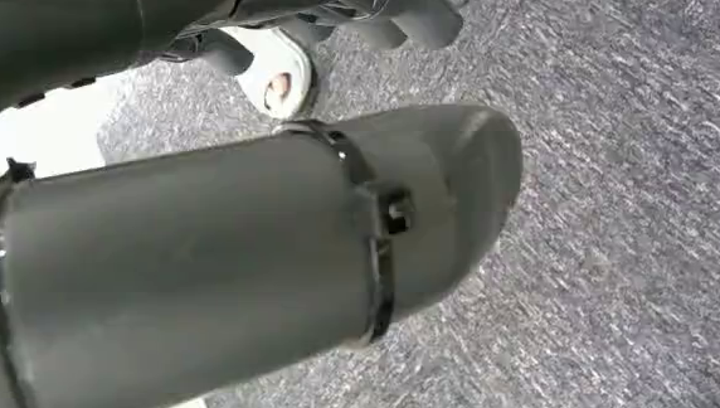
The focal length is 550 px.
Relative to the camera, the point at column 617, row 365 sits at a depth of 63 cm.
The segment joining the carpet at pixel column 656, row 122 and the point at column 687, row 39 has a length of 8 cm.
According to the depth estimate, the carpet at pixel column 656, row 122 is 58 cm from the camera.
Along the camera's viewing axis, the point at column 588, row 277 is 64 cm out.
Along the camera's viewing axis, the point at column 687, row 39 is 55 cm out.
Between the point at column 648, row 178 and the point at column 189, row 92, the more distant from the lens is the point at column 189, row 92.
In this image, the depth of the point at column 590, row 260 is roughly 64 cm.
